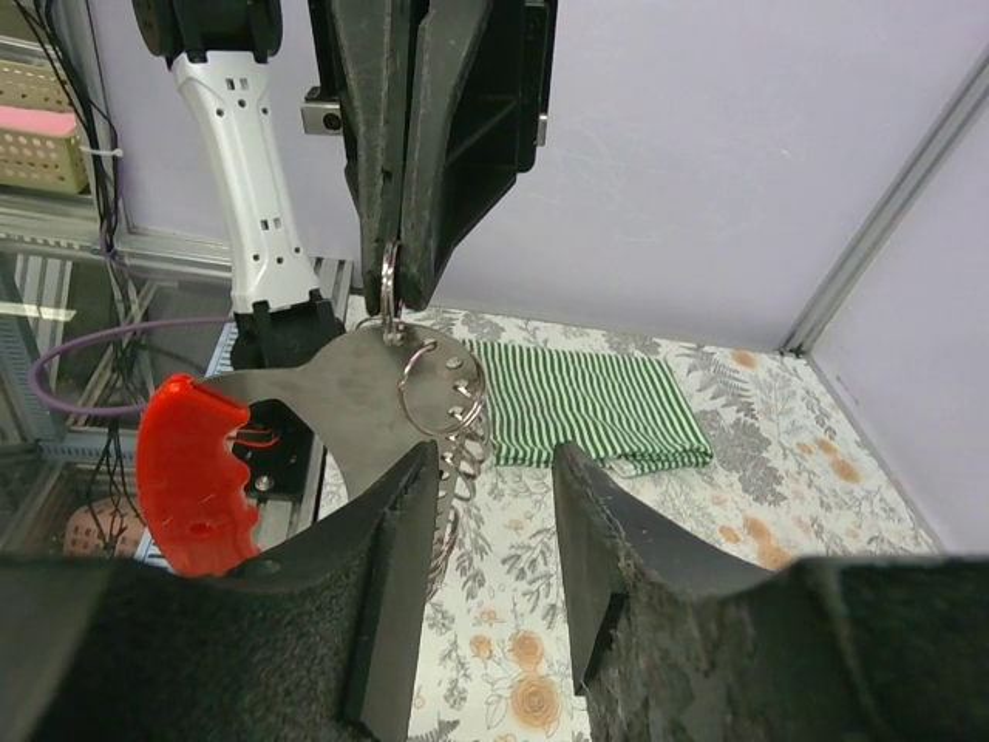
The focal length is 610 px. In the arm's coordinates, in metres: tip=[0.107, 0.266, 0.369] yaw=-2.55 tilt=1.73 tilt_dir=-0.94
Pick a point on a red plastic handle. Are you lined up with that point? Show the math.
Red plastic handle: at (187, 472)
Spot straight below the gripper: below the picture
Offset right in the picture ≈ -0.074 m
Offset up in the picture ≈ -0.003 m
Picture right, in the arm's axes = (cos(yaw), sin(yaw)) = (cos(-2.55), sin(-2.55)) = (-0.830, -0.558)
Picture up, in the arm's axes = (-sin(yaw), cos(yaw)) = (0.558, -0.830)
Move = offset right × picture right + offset up × picture up = -0.074 × (-0.830, -0.558) + (-0.003) × (0.558, -0.830) = (0.060, 0.044) m
Target = tip + move = (0.107, 0.266) + (0.060, 0.044) = (0.167, 0.310) m
Length of the move = √(0.060² + 0.044²) = 0.074 m
Lined up (within 0.02 m)? 0.074 ≥ 0.02, so no
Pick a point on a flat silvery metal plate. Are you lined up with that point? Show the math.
Flat silvery metal plate: at (333, 404)
Spot straight below the gripper: below the picture
Offset right in the picture ≈ -0.041 m
Offset up in the picture ≈ 0.005 m
Picture right, in the arm's axes = (cos(yaw), sin(yaw)) = (cos(-2.55), sin(-2.55)) = (-0.830, -0.558)
Picture up, in the arm's axes = (-sin(yaw), cos(yaw)) = (0.558, -0.830)
Move = offset right × picture right + offset up × picture up = -0.041 × (-0.830, -0.558) + 0.005 × (0.558, -0.830) = (0.037, 0.019) m
Target = tip + move = (0.107, 0.266) + (0.037, 0.019) = (0.144, 0.285) m
Length of the move = √(0.037² + 0.019²) = 0.042 m
Lined up (within 0.02 m)? 0.042 ≥ 0.02, so no
